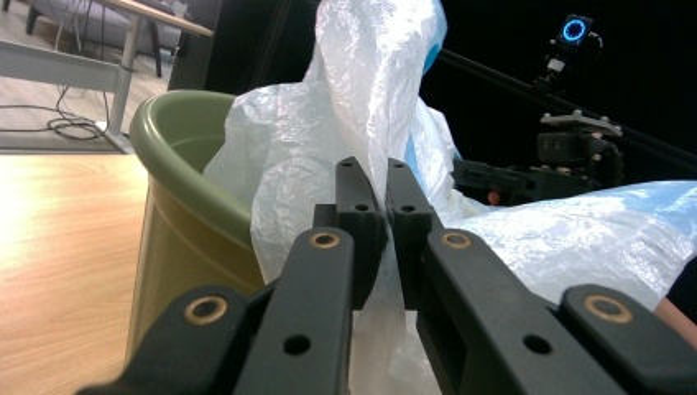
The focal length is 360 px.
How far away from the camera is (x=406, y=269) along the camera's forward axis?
0.089m

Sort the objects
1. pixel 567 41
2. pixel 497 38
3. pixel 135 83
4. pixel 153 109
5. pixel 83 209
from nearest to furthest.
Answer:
1. pixel 153 109
2. pixel 83 209
3. pixel 567 41
4. pixel 497 38
5. pixel 135 83

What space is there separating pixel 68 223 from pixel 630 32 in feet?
4.348

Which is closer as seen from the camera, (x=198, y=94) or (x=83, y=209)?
(x=198, y=94)

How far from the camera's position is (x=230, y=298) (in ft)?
0.201

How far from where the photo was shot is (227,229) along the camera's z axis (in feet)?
0.342

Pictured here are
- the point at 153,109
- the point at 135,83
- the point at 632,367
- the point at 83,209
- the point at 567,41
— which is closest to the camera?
the point at 632,367

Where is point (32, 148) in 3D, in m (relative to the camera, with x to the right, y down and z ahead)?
(-1.367, -0.210, 1.529)

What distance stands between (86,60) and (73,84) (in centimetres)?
13.3

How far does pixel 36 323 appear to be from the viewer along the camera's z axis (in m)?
0.259

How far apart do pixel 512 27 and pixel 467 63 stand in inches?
6.66

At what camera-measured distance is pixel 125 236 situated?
0.377 metres

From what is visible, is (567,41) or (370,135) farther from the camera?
(567,41)

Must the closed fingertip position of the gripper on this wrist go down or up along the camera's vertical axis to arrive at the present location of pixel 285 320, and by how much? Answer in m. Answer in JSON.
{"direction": "down", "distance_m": 0.024}

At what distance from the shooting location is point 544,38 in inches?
42.77

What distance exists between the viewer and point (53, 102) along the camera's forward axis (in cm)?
196.3

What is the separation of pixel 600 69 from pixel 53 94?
2.642 meters

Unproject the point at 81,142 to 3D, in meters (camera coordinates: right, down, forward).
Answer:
(-1.306, -0.269, 1.730)

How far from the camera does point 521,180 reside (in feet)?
1.053

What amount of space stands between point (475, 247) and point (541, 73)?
124.5cm

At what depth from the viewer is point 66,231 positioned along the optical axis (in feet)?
1.143

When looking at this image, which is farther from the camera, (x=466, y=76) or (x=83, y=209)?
(x=466, y=76)

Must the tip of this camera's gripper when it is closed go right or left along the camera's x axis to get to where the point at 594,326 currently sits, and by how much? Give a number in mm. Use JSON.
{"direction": "right", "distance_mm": 35}

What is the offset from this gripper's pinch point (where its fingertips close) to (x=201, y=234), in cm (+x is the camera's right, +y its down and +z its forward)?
(-6.0, 1.8, 2.5)

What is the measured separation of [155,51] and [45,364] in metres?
3.723

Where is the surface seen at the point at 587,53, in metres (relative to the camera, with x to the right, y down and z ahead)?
(0.698, -0.419, 1.030)

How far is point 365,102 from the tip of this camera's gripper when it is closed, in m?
0.033
